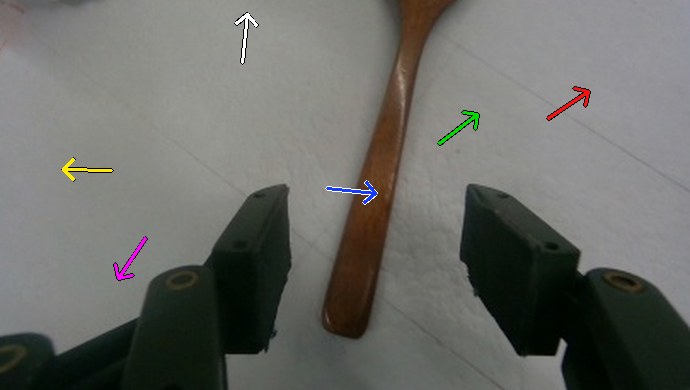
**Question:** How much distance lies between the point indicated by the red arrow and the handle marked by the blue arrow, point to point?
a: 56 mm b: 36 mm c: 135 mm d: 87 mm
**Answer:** d

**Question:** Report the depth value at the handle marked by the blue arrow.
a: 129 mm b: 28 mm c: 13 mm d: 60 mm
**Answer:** a

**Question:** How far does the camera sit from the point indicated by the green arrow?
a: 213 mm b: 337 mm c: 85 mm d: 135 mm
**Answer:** d

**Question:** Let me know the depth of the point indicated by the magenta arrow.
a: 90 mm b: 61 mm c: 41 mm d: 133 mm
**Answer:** d

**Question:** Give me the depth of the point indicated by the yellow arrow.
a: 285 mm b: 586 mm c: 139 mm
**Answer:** c

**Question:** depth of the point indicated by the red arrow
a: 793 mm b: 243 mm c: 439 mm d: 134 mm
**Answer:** d

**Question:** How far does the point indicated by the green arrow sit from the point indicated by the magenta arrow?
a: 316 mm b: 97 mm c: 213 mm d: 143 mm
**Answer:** d

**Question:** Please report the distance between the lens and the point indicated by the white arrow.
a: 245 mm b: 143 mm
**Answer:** b

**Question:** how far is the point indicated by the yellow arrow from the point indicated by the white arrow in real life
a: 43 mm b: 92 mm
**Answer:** b

